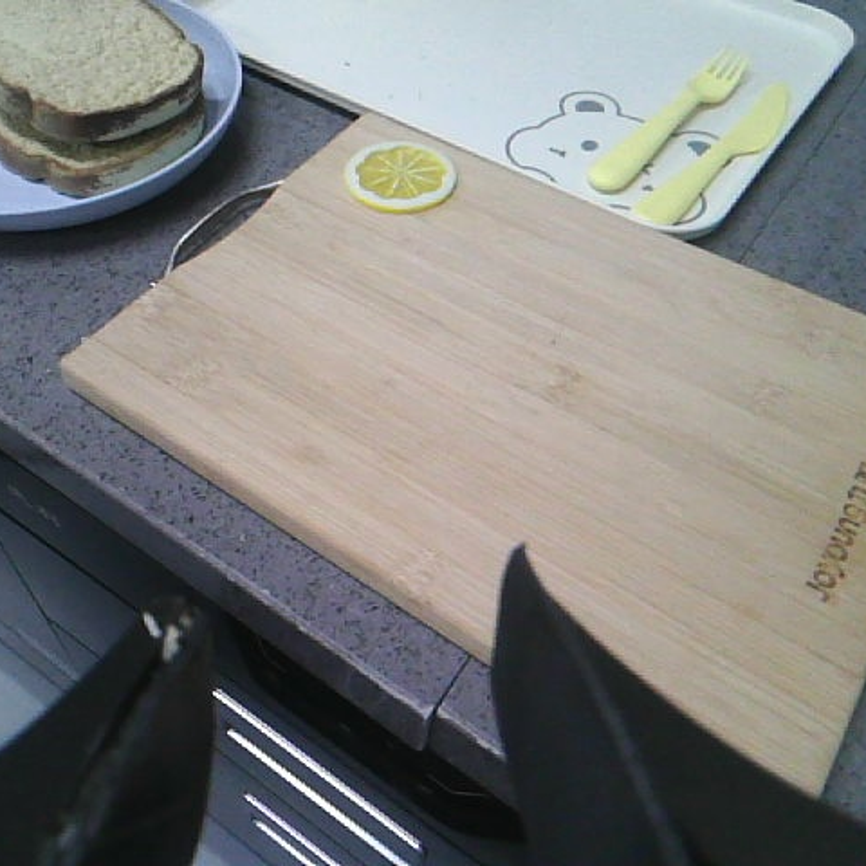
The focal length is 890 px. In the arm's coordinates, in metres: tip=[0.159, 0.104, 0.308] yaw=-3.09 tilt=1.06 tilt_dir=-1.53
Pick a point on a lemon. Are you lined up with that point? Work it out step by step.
Lemon: at (394, 175)
Spot straight below the gripper: below the picture
Gap right in the picture ≈ 0.031 m
Gap up in the picture ≈ 0.342 m
Picture right, in the arm's axes = (cos(yaw), sin(yaw)) = (cos(-3.09), sin(-3.09)) = (-0.999, -0.052)
Picture up, in the arm's axes = (-sin(yaw), cos(yaw)) = (0.052, -0.999)
Move = gap right · picture right + gap up · picture up = 0.031 · (-0.999, -0.052) + 0.342 · (0.052, -0.999) = (-0.013, -0.343) m
Goal = tip + move = (0.159, 0.104) + (-0.013, -0.343) = (0.146, -0.239) m
Length of the move = √((-0.013)² + (-0.343)²) = 0.343 m
Lined up (within 0.02 m)? 0.343 ≥ 0.02, so no
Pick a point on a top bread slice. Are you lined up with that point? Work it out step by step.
Top bread slice: at (92, 71)
Spot straight below the gripper: below the picture
Gap right in the picture ≈ -0.124 m
Gap up in the picture ≈ 0.384 m
Picture right, in the arm's axes = (cos(yaw), sin(yaw)) = (cos(-3.09), sin(-3.09)) = (-0.999, -0.052)
Picture up, in the arm's axes = (-sin(yaw), cos(yaw)) = (0.052, -0.999)
Move = gap right · picture right + gap up · picture up = -0.124 · (-0.999, -0.052) + 0.384 · (0.052, -0.999) = (0.144, -0.377) m
Goal = tip + move = (0.159, 0.104) + (0.144, -0.377) = (0.303, -0.273) m
Length of the move = √(0.144² + (-0.377)²) = 0.404 m
Lined up (within 0.02 m)? 0.404 ≥ 0.02, so no
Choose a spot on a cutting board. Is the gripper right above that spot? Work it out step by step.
Cutting board: at (489, 370)
Spot straight below the gripper: below the picture
Gap right in the picture ≈ 0.066 m
Gap up in the picture ≈ 0.212 m
Picture right, in the arm's axes = (cos(yaw), sin(yaw)) = (cos(-3.09), sin(-3.09)) = (-0.999, -0.052)
Picture up, in the arm's axes = (-sin(yaw), cos(yaw)) = (0.052, -0.999)
Move = gap right · picture right + gap up · picture up = 0.066 · (-0.999, -0.052) + 0.212 · (0.052, -0.999) = (-0.055, -0.215) m
Goal = tip + move = (0.159, 0.104) + (-0.055, -0.215) = (0.104, -0.111) m
Length of the move = √((-0.055)² + (-0.215)²) = 0.222 m
Lined up (within 0.02 m)? 0.222 ≥ 0.02, so no
